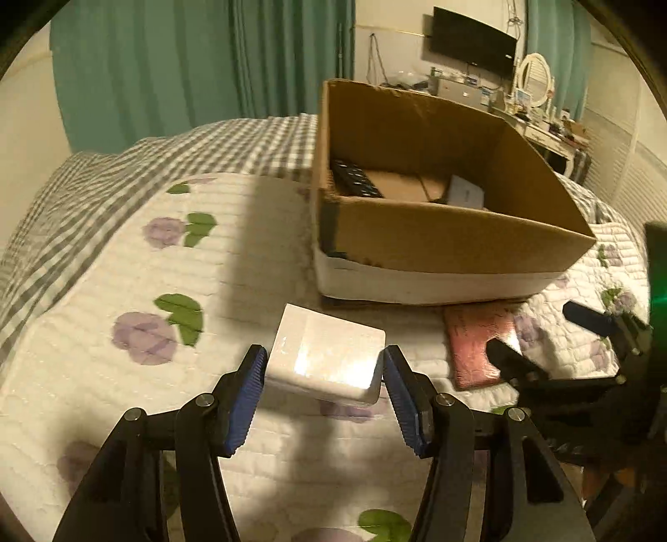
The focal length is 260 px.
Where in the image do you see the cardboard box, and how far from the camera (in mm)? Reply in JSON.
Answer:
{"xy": [438, 246], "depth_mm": 122}

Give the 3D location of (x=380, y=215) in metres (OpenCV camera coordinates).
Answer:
(0.025, -0.030, 0.107)

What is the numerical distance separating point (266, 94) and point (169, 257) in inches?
84.67

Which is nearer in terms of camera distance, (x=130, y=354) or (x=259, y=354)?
(x=259, y=354)

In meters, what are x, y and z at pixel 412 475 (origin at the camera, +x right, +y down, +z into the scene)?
(0.055, 0.118, 0.120)

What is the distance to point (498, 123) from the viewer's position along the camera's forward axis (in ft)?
0.67

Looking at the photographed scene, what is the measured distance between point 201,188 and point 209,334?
17.1 cm

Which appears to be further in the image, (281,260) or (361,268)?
(281,260)

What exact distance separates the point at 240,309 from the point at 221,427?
121 mm

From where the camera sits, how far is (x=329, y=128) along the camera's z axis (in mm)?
237

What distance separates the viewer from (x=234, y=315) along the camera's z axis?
176 millimetres

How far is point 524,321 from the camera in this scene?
184mm

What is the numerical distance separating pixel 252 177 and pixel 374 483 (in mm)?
296

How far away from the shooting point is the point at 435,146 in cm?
25.1

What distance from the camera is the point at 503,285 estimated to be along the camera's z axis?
0.16m

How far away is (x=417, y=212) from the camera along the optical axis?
104 mm

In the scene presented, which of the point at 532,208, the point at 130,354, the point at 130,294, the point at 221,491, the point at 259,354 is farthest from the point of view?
the point at 532,208

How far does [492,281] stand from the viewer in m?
0.15
